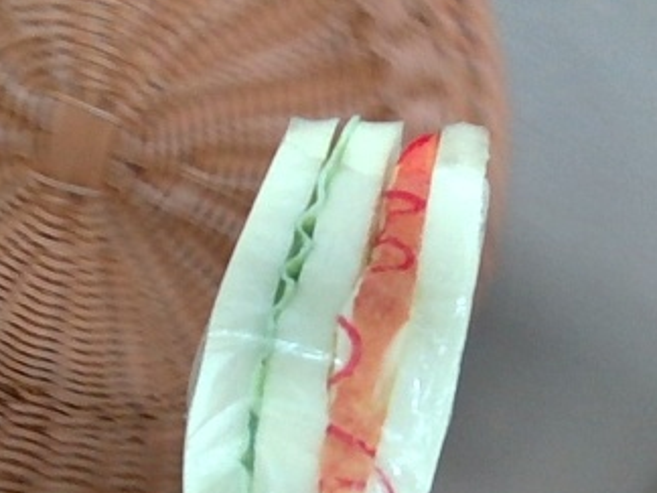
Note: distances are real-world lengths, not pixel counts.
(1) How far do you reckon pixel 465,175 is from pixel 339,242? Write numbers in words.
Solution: Three centimetres.
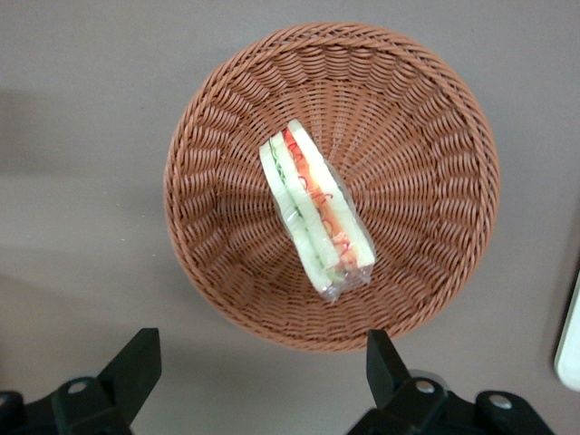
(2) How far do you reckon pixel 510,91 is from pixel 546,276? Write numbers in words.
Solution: Twenty centimetres.
